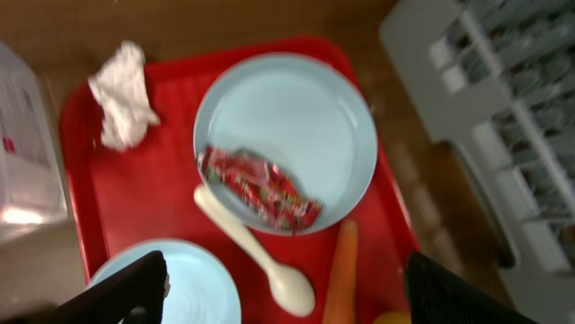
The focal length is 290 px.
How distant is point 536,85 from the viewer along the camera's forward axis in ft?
1.19

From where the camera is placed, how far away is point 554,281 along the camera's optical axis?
0.865 ft

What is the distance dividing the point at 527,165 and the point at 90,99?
413mm

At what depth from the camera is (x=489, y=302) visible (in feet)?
0.20

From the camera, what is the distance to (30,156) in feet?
0.73

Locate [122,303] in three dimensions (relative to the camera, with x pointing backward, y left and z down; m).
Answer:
(-0.071, 0.041, 0.035)

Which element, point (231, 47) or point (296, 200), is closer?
point (296, 200)

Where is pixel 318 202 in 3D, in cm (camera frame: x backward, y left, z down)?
(-29.5, -3.1, 4.1)

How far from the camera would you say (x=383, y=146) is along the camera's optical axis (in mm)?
330

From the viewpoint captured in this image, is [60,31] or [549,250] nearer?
[549,250]

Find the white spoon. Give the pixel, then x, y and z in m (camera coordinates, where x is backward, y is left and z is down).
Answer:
(260, 256), at (-0.275, 0.026, 0.089)

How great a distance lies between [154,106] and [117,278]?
0.26m

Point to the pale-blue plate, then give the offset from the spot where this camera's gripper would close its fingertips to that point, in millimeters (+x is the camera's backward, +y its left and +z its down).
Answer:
(296, 117), offset (-222, -9, -83)

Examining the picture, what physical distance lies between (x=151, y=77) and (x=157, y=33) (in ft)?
0.19

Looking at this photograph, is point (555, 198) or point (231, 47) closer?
point (555, 198)

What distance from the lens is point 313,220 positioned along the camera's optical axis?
285 mm

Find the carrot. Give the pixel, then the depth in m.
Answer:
[340, 274], 0.271 m

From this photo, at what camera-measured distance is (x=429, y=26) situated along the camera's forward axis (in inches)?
11.64

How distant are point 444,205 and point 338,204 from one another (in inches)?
5.04

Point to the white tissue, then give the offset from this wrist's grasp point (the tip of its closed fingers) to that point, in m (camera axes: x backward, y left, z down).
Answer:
(124, 94), offset (-0.180, 0.154, -0.098)

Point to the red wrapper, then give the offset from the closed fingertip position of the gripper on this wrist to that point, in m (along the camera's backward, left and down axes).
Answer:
(259, 187), offset (-0.190, 0.027, -0.009)

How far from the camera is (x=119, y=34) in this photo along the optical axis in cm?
31.2
